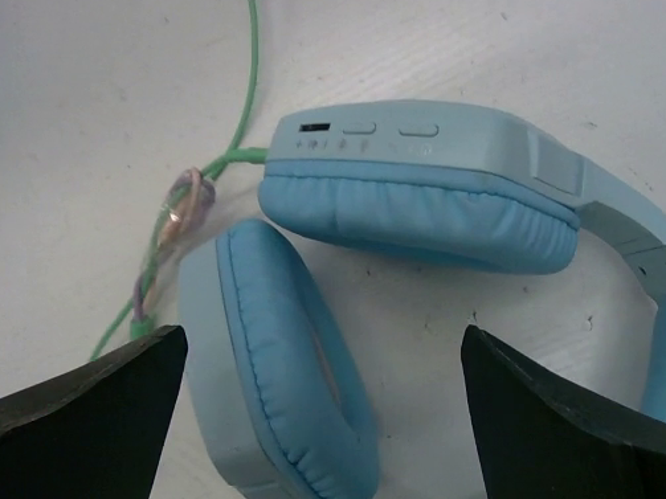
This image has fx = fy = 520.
Between the headphones @ x=417, y=211 and pixel x=166, y=293, the one more in the foreground is the headphones @ x=417, y=211.
Measured point to point, the headphones @ x=417, y=211 and pixel x=150, y=225 are 0.160 m apart.
Looking at pixel x=131, y=393 and pixel x=404, y=33, the one further back is pixel x=404, y=33.
Between pixel x=150, y=225 and pixel x=526, y=150, the more distant from the lens is pixel x=150, y=225.
